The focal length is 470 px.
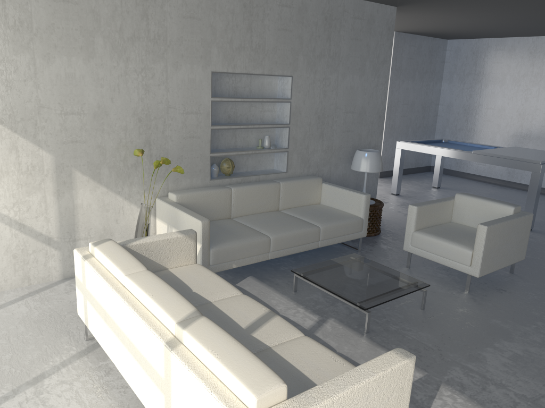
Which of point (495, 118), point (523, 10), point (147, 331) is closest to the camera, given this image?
point (147, 331)

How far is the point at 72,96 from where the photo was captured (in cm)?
352

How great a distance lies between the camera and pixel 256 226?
416 centimetres

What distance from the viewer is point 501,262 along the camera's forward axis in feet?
13.1

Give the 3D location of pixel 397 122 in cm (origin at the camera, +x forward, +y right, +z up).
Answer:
(846, 224, 145)

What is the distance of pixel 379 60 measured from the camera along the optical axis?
5.44 m

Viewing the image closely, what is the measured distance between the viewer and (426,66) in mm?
8588

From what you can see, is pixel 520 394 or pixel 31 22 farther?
pixel 31 22

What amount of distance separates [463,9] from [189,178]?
146 inches

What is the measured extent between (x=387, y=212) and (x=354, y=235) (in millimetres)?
1794

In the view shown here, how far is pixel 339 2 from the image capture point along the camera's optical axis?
4872 millimetres

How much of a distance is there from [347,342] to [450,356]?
0.64 metres

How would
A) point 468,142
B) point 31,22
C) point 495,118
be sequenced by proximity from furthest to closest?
1. point 495,118
2. point 468,142
3. point 31,22

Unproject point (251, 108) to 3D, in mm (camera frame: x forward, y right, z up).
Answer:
(4770, -212, 965)

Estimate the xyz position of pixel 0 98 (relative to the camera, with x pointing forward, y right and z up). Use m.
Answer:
(3.24, -1.86, 0.73)

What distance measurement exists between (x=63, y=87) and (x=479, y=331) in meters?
3.45

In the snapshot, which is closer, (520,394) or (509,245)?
(520,394)

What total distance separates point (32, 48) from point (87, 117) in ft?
1.94

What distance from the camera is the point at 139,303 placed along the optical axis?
2.20 m

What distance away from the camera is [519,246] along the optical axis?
4.14 metres

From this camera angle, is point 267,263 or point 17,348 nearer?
point 17,348

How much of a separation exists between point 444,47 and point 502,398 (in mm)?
7629

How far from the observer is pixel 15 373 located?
8.52ft
